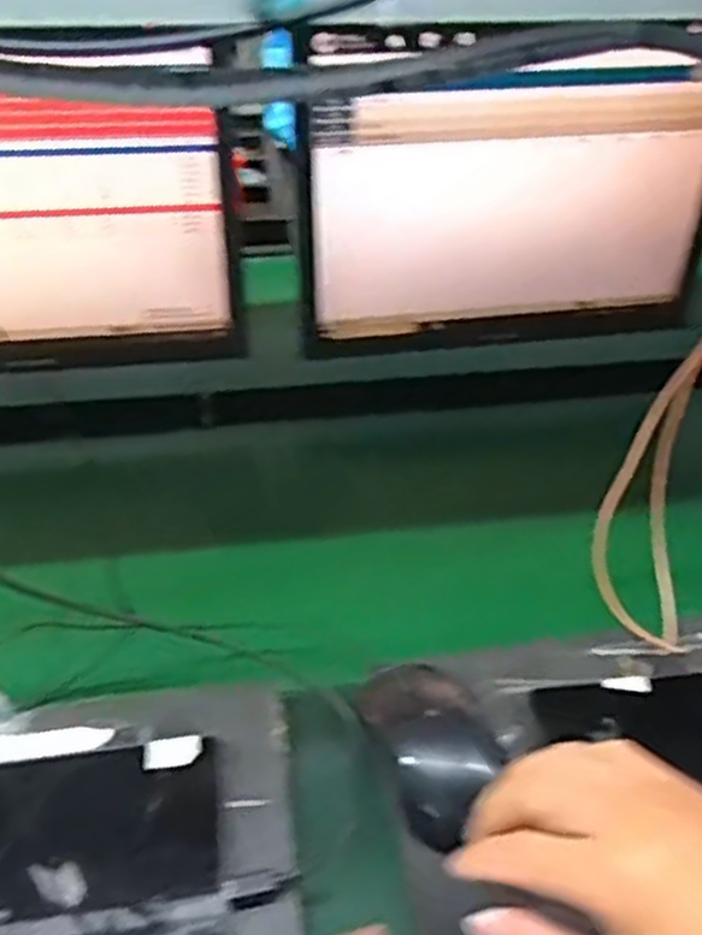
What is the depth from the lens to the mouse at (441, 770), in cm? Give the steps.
Opposite edges: (382, 669), (461, 844)
Actual size parallel to the image plane ≈ 10.7 cm
Size in the image = sqrt((461 - 382)^2 + (844 - 669)^2) = 192 px
Focal length ≈ 920 px
Depth = focal length * actual size / size in the image = 920 * 10.7 / 192 = 51.3 cm
